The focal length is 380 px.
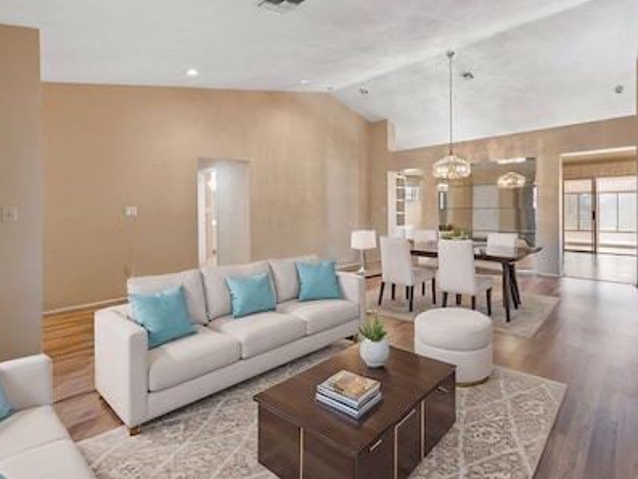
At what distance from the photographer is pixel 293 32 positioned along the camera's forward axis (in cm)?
402

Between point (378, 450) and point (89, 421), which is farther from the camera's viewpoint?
point (89, 421)

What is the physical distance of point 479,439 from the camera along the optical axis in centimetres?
222

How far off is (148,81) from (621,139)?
7.33 meters

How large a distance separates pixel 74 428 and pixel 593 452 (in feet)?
10.3

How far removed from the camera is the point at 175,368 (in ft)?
8.64

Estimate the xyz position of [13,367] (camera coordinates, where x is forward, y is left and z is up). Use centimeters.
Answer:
(218, 148, -62)

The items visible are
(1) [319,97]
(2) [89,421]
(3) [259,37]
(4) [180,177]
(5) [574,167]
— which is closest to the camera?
(2) [89,421]

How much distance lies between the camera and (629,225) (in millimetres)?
9293

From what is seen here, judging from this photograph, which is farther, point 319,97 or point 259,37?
point 319,97

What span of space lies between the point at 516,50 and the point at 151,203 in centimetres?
573

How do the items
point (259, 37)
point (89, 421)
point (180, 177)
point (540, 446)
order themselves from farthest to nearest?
point (180, 177), point (259, 37), point (89, 421), point (540, 446)

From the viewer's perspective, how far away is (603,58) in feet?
16.0

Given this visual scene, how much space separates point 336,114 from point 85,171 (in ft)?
15.3

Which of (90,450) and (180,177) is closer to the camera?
(90,450)

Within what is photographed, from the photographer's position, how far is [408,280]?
4.86m

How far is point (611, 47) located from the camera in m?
4.63

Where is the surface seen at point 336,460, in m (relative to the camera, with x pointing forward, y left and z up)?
(1.76, -0.10, -0.97)

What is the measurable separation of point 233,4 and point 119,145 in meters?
3.17

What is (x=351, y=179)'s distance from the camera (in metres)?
8.49

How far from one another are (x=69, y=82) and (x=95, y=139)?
738mm

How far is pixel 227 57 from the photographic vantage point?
15.1 feet

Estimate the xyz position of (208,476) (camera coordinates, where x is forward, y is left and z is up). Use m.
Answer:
(2.16, 0.54, -1.22)
